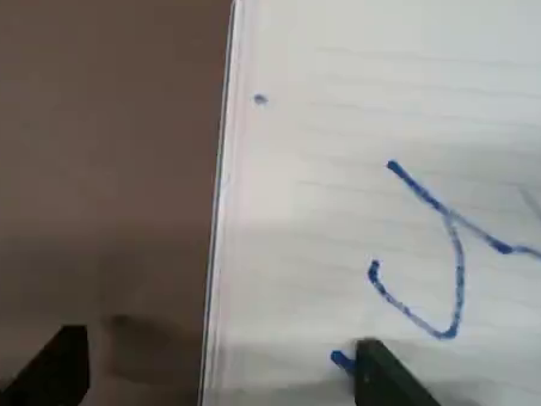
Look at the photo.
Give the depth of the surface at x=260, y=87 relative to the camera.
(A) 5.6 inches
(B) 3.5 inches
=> A
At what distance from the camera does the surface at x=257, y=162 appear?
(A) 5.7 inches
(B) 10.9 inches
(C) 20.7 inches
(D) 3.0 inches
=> A
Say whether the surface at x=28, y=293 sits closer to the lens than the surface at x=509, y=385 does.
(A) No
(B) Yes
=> A
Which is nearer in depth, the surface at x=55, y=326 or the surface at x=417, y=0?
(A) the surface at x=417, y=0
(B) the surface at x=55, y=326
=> A
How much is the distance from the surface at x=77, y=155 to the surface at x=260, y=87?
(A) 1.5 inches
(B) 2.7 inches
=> B
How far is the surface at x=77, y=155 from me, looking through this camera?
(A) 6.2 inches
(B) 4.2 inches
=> A
